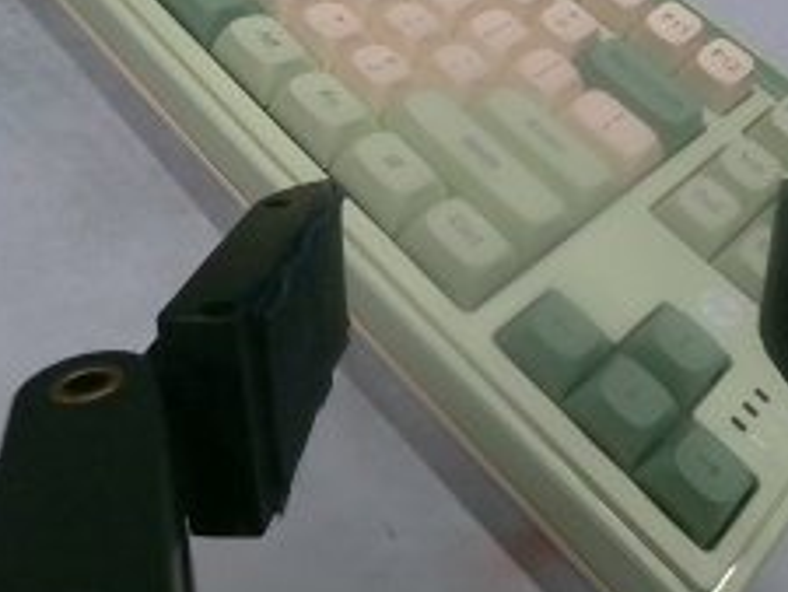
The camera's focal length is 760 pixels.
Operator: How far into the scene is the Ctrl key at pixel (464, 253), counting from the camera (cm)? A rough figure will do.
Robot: Somewhere near 16cm.
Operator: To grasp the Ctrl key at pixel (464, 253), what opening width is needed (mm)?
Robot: Maybe 22mm.
